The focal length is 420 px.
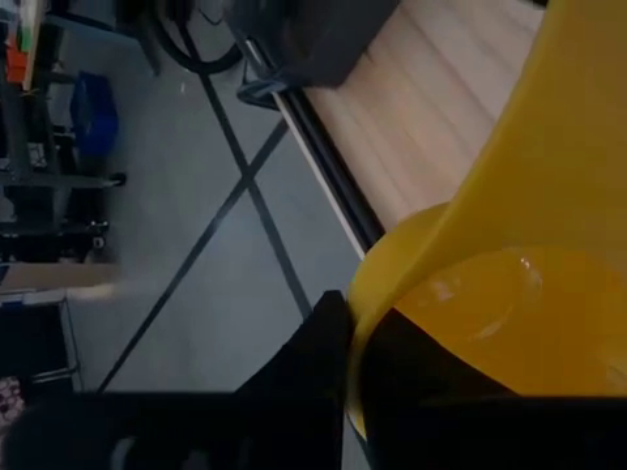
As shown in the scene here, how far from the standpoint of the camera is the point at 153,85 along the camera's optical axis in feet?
9.703

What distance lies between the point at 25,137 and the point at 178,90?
1.488 m

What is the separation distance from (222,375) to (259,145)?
1.222 metres

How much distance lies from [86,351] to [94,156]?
176.4 centimetres

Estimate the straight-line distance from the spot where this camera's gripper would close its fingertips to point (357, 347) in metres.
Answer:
0.025

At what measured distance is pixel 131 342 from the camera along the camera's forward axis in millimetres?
3221

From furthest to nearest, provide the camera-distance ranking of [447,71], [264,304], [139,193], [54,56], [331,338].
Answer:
[54,56] → [139,193] → [264,304] → [447,71] → [331,338]

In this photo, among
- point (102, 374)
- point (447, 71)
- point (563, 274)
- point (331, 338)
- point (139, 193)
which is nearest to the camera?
point (331, 338)

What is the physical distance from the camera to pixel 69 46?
13.759 feet

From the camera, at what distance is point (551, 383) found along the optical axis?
0.120 meters

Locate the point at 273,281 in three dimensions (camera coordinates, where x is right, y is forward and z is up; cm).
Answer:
(-18.2, 193.4, -21.2)

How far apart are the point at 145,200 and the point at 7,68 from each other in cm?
172.9

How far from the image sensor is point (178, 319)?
2.642m

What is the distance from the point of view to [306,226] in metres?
1.773

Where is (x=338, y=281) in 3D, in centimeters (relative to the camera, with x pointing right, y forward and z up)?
(9.8, 163.5, -17.9)

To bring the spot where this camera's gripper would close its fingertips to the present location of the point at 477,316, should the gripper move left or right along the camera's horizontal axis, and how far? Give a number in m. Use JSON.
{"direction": "right", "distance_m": 0.036}

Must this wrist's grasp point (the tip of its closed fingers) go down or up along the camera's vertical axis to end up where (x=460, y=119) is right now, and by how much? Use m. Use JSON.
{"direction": "up", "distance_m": 0.111}

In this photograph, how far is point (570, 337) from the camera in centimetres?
12.1

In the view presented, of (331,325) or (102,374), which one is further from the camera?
(102,374)

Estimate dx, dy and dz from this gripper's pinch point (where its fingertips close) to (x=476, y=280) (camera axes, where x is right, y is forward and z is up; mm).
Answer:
(34, 6, 8)

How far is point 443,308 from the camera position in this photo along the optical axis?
0.117 meters

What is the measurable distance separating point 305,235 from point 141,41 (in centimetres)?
236.1

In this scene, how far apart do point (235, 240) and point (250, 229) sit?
14.6cm

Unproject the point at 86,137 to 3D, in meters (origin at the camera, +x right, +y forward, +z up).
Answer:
(-1.871, 3.488, 0.803)

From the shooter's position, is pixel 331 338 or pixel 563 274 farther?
pixel 563 274

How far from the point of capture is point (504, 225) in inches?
3.86

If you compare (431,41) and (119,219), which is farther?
(119,219)
